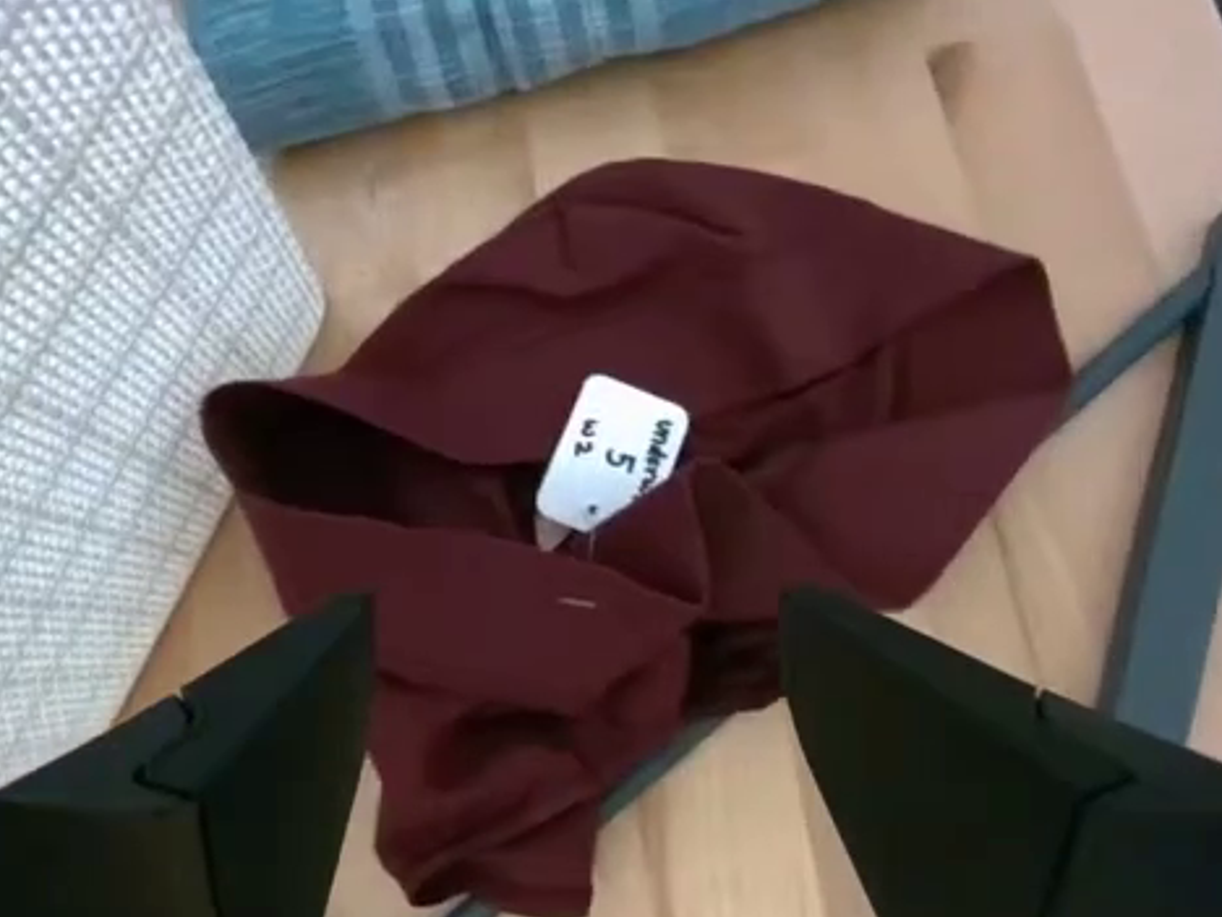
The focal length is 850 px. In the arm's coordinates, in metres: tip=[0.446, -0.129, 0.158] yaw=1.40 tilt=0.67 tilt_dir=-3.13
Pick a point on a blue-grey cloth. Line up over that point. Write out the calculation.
Blue-grey cloth: pixel (332, 61)
Spot straight below the gripper: (597, 674)
Gap right in the picture ≈ -0.084 m
Gap up in the picture ≈ 0.208 m
Picture right, in the arm's axes = (cos(yaw), sin(yaw)) = (cos(1.40), sin(1.40)) = (0.170, 0.985)
Picture up, in the arm's axes = (-sin(yaw), cos(yaw)) = (-0.985, 0.170)
Move = gap right × picture right + gap up × picture up = -0.084 × (0.170, 0.985) + 0.208 × (-0.985, 0.170) = (-0.219, -0.047) m
New position = tip + move = (0.446, -0.129) + (-0.219, -0.047) = (0.227, -0.176) m
Length of the move = √((-0.219)² + (-0.047)²) = 0.224 m
Lined up before the move (within 0.02 m)? 0.224 ≥ 0.02, so no
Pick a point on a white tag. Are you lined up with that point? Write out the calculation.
White tag: pixel (627, 427)
Spot straight below the gripper: (597, 674)
Gap right in the picture ≈ 0.011 m
Gap up in the picture ≈ 0.076 m
Picture right, in the arm's axes = (cos(yaw), sin(yaw)) = (cos(1.40), sin(1.40)) = (0.170, 0.985)
Picture up, in the arm's axes = (-sin(yaw), cos(yaw)) = (-0.985, 0.170)
Move = gap right × picture right + gap up × picture up = 0.011 × (0.170, 0.985) + 0.076 × (-0.985, 0.170) = (-0.073, 0.024) m
New position = tip + move = (0.446, -0.129) + (-0.073, 0.024) = (0.373, -0.105) m
Length of the move = √((-0.073)² + 0.024²) = 0.077 m
Lined up (within 0.02 m)? 0.077 ≥ 0.02, so no
